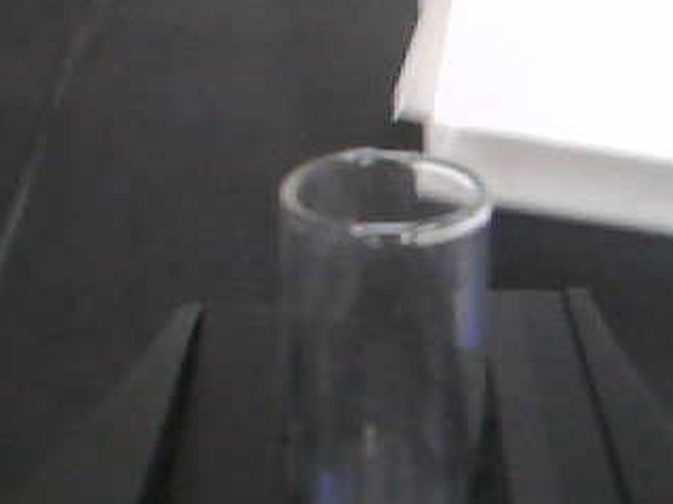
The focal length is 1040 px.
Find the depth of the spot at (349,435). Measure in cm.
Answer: The spot at (349,435) appears at a camera distance of 9.4 cm.
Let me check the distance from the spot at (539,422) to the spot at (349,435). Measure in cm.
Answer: The distance from the spot at (539,422) to the spot at (349,435) is 1.7 cm.
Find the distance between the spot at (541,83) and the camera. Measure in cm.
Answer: The depth of the spot at (541,83) is 32.6 cm.
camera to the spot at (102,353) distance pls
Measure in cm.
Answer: The spot at (102,353) is at a depth of 31.0 cm.
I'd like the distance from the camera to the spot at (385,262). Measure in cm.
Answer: From the look of it, the spot at (385,262) is 9.1 cm from the camera.
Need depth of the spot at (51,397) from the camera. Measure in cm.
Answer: The distance from the camera to the spot at (51,397) comes out to 29.8 cm.
